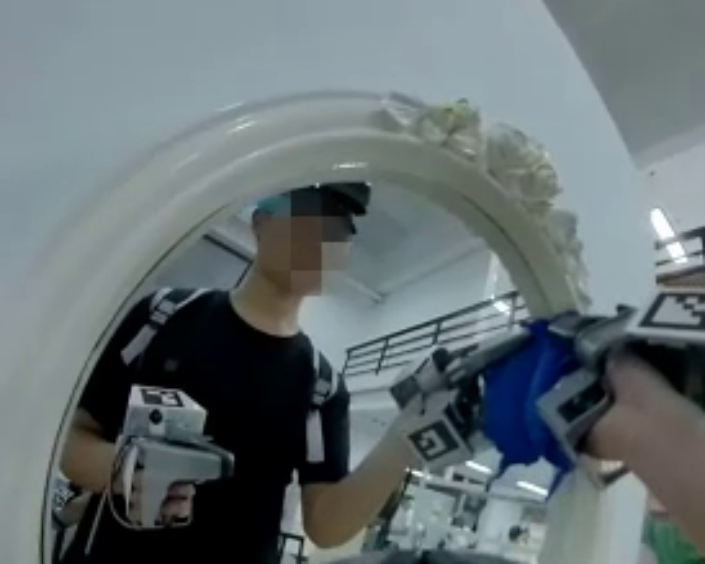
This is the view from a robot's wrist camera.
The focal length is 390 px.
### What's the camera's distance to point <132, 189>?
203 mm

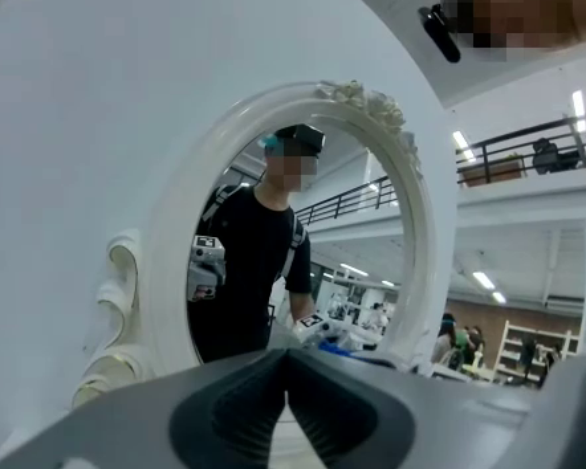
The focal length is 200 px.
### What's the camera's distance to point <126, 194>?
187 mm

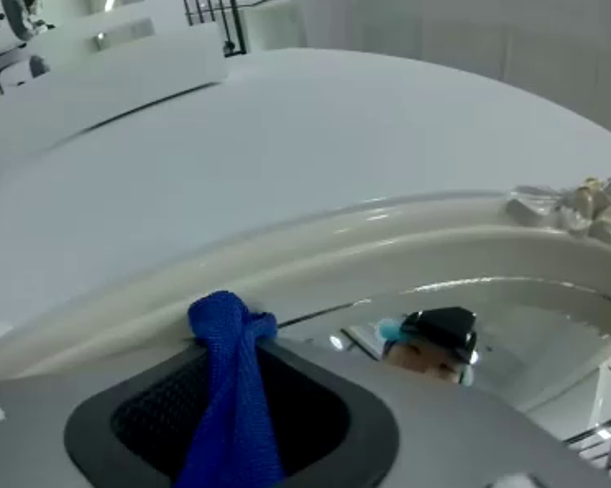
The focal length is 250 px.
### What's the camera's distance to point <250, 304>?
115 mm

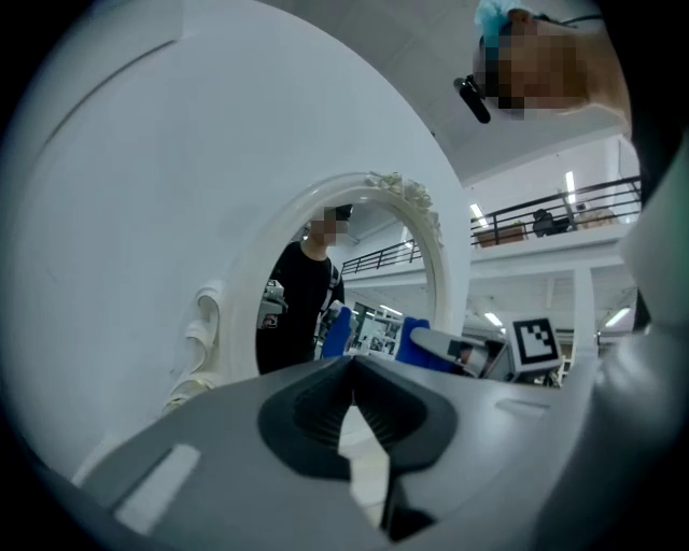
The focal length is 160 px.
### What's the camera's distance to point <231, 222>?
208 mm

